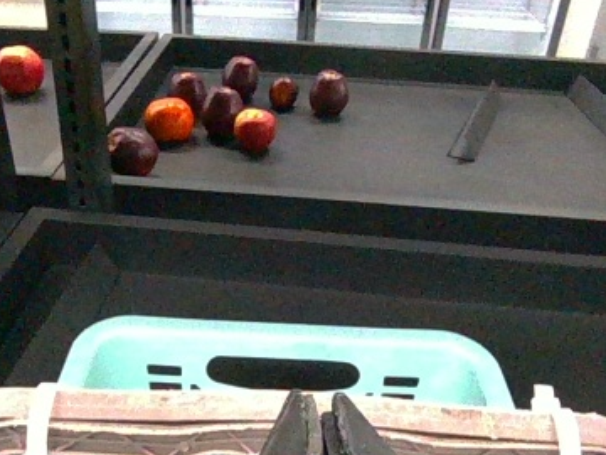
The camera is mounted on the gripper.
Work out which of the spot at pixel (249, 73) and the spot at pixel (74, 224) is closer to the camera. The spot at pixel (74, 224)
Find the distance between the basket at (425, 361) and the camera. ~46.7 cm
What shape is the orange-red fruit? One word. Round
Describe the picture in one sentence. Several dark purple and reddish-orange fruits sit on a black display shelf, with a turquoise plastic basket and gripper tips in front.
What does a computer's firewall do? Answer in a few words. Filters network traffic
Please report the distance between the lens and the spot at pixel (147, 297). ~81.9 cm
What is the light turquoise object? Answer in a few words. A plastic basket
